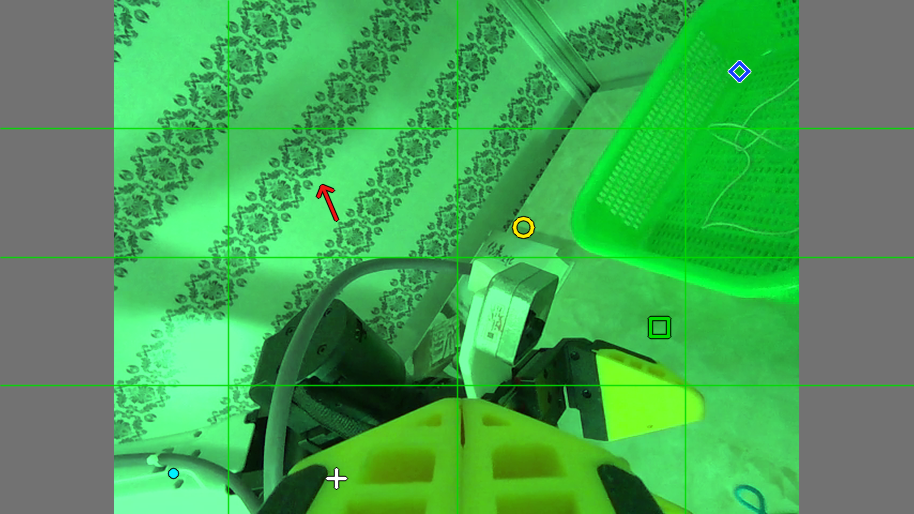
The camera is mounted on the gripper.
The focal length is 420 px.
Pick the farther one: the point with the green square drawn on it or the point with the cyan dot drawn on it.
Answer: The point with the green square drawn on it.
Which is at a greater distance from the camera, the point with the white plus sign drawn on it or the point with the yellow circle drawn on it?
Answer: The point with the yellow circle drawn on it.
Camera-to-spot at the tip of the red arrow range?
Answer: 25.8 in.
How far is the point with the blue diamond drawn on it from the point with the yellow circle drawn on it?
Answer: 14.0 in.
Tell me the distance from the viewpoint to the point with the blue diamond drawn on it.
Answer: 20.2 in.
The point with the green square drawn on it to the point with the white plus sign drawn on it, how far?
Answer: 17.6 in.
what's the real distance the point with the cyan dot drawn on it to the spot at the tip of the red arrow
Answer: 18.2 in.
